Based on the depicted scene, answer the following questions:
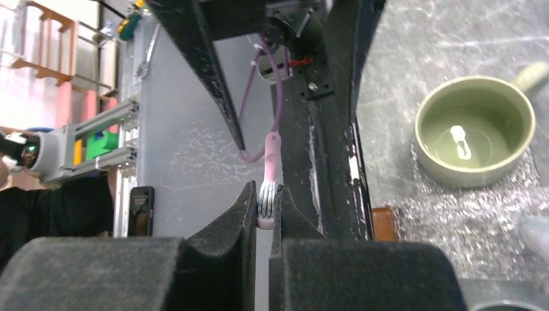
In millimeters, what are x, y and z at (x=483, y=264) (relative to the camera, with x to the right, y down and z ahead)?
(210, 113, 286)

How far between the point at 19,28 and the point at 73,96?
0.53 m

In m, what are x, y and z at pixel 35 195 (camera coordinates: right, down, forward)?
(-0.797, 0.135, 0.908)

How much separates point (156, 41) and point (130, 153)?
11.31 inches

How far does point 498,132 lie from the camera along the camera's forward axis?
306mm

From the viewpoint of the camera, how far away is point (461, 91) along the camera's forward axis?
0.28 meters

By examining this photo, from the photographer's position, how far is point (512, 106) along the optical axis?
0.846 ft

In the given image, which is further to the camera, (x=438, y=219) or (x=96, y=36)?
(x=96, y=36)

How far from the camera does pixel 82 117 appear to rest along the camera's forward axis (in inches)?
86.50

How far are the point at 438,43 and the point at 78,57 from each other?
109.23 inches

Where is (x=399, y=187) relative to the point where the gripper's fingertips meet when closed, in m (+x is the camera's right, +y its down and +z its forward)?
(0.159, 0.024, 0.208)

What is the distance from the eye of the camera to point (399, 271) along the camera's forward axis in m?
0.03

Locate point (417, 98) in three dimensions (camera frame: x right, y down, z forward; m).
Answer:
(0.180, -0.073, 0.365)

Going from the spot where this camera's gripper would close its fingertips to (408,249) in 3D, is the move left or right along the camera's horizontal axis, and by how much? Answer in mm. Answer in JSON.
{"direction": "right", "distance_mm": 21}

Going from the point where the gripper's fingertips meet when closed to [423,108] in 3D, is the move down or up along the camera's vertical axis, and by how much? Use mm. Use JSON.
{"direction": "up", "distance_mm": 64}

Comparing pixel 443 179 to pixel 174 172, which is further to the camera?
pixel 174 172

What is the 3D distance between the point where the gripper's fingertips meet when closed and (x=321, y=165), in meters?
0.27

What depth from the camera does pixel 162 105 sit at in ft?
2.10

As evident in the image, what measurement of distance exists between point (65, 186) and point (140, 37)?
52.7 centimetres

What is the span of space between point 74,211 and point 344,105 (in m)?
0.99

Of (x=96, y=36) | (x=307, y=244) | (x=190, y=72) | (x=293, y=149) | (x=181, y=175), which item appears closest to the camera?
(x=307, y=244)

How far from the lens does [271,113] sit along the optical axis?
1.558 ft

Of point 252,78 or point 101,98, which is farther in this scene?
point 101,98

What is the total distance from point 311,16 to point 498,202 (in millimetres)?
332

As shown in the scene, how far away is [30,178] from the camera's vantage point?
971mm

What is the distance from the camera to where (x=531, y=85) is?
243 mm

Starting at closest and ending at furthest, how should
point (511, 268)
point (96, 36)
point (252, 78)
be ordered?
point (511, 268), point (252, 78), point (96, 36)
